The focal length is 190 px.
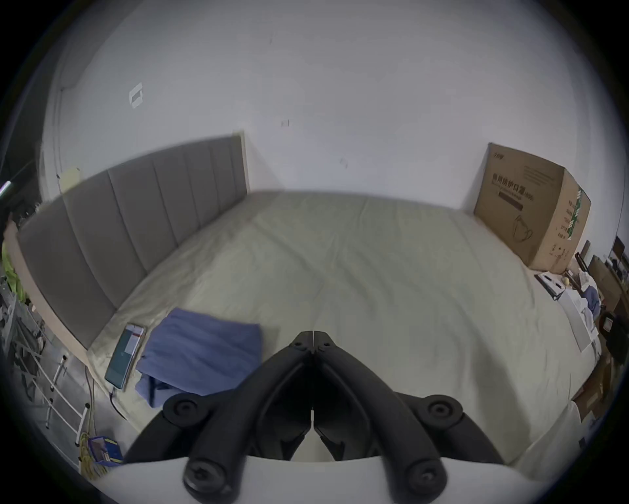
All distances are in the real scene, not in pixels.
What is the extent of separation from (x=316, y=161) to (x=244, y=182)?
1.452 ft

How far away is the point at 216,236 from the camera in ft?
2.007

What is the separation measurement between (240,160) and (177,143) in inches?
25.01

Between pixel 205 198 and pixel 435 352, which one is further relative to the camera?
pixel 205 198

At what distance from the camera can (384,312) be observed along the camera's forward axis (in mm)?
357

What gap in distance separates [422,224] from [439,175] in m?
0.467

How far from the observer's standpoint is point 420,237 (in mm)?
619

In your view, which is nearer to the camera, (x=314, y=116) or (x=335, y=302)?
(x=335, y=302)

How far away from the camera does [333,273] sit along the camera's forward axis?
456 millimetres

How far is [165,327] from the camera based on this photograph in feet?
0.891

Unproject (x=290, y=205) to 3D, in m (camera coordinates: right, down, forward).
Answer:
(-0.111, -0.217, 0.837)

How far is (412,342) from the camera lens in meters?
0.294

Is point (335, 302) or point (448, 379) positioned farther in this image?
point (335, 302)

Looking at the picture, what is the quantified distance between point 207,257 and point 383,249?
540 mm

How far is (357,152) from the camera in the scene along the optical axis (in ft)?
2.985

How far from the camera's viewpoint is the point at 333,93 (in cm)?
73.9

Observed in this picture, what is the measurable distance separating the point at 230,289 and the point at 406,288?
421mm

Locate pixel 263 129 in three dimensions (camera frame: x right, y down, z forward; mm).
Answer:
(-296, -711, 892)

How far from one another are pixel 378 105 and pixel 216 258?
1034mm

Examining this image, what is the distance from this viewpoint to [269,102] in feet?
2.610

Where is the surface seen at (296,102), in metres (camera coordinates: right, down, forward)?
(-0.096, -0.809, 0.790)

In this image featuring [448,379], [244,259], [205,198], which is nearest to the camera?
[448,379]

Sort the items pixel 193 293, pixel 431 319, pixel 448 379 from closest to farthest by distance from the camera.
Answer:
pixel 448 379, pixel 431 319, pixel 193 293
